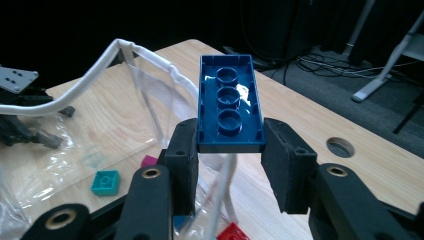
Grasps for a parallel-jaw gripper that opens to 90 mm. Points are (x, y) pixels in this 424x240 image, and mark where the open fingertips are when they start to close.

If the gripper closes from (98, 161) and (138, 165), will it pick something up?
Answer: No

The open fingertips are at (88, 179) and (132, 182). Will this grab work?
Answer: Yes

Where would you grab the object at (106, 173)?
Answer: [[85, 186], [131, 184]]

